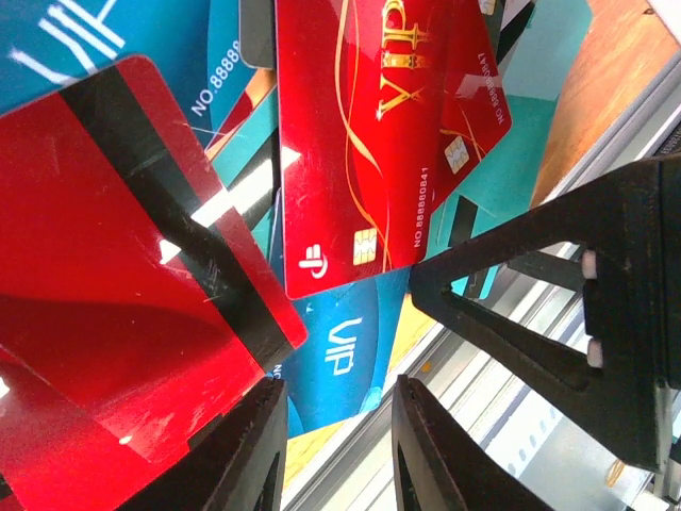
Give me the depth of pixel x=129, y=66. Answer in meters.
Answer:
Measured from the camera, pixel x=129, y=66 is 0.078 meters away.
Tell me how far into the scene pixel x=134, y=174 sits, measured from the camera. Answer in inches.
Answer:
The depth of pixel x=134, y=174 is 3.3 inches.
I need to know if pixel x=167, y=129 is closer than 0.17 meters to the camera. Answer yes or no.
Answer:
yes
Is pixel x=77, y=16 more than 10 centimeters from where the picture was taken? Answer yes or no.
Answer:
no
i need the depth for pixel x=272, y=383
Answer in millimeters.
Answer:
Relative to the camera, pixel x=272, y=383 sits at a depth of 91 millimeters.
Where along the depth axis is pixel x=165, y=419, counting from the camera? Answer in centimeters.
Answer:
Relative to the camera, pixel x=165, y=419 sits at a depth of 10.7 centimeters.
